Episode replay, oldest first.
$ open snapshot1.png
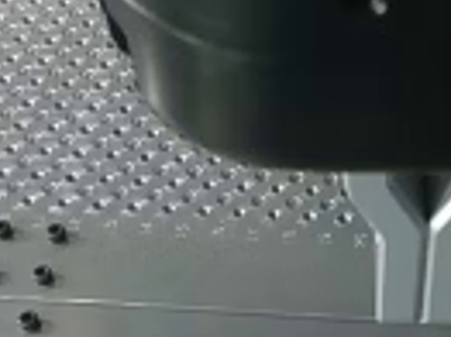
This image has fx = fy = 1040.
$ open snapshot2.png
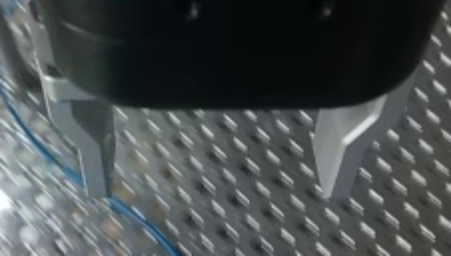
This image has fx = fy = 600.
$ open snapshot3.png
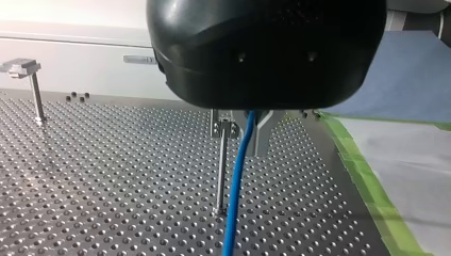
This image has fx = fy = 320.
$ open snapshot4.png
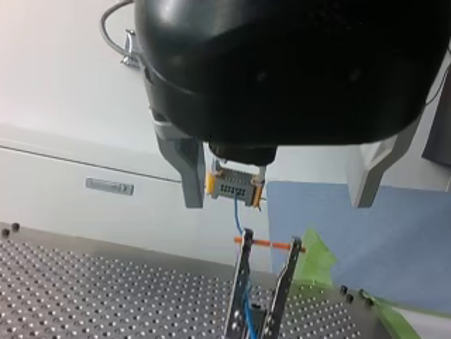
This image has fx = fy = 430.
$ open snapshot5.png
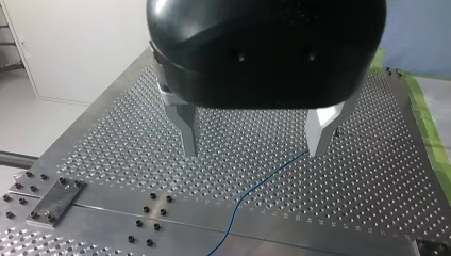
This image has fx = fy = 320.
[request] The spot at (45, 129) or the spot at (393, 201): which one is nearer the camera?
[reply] The spot at (393, 201) is closer.
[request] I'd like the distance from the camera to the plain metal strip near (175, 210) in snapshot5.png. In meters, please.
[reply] 0.56 m from the camera.
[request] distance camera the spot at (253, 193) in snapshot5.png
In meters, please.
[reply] The depth is 0.60 m.
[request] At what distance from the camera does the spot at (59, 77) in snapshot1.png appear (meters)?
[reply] 0.68 m or so.
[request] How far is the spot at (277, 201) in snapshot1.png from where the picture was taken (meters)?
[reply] I'd estimate 0.60 m.
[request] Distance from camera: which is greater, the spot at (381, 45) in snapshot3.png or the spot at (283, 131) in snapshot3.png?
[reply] The spot at (381, 45) in snapshot3.png.
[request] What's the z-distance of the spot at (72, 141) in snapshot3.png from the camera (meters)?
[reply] Its depth is about 0.54 m.
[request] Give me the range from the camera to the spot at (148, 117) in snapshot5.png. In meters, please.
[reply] 0.77 m from the camera.
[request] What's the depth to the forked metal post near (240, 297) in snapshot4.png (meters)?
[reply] About 0.24 m.
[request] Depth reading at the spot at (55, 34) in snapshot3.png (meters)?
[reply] The depth is 1.16 m.
